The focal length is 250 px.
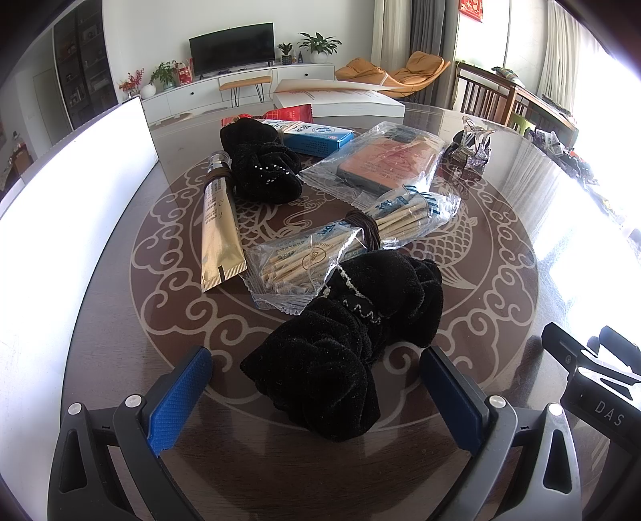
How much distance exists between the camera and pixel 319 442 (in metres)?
0.090

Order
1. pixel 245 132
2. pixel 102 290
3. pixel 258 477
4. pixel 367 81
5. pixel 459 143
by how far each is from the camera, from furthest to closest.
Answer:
pixel 367 81
pixel 459 143
pixel 245 132
pixel 102 290
pixel 258 477

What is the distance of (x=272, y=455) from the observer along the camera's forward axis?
86mm

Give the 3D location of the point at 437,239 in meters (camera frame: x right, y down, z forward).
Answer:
(0.089, -0.027, 0.161)

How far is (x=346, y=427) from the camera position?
7.3 centimetres

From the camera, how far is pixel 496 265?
0.484 feet

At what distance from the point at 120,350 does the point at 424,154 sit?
0.310 metres

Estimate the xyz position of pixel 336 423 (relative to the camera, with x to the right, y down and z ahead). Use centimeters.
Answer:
(0.8, 4.9, 7.3)

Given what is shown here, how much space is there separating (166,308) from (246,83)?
2478mm

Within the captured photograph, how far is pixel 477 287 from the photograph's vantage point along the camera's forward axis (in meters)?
0.136

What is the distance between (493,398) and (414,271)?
0.060 m

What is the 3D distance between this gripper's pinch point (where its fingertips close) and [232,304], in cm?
4.9

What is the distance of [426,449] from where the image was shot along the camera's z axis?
8.5 centimetres

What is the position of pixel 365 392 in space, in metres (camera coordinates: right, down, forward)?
(0.017, 0.038, 0.076)

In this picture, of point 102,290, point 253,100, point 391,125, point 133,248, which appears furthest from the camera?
point 253,100

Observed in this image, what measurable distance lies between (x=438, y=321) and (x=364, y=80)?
1.983 m

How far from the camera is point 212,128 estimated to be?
1.015ft

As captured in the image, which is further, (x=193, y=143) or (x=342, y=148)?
(x=193, y=143)

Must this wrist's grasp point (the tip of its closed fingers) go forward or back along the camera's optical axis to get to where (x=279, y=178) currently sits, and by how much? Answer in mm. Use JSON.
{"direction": "forward", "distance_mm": 25}

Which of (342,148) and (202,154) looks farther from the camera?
(202,154)

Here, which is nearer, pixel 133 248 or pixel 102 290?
pixel 102 290

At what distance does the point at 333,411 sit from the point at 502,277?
0.505 ft

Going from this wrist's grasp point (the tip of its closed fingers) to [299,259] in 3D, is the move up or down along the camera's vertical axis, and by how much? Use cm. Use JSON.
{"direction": "up", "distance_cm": 4.4}

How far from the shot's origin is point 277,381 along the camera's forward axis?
78 mm

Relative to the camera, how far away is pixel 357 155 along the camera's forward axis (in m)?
0.204

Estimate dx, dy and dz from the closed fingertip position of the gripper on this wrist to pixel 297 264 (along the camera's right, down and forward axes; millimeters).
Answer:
(-7, -41, -14)

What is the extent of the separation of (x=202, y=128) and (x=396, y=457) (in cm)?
45.0
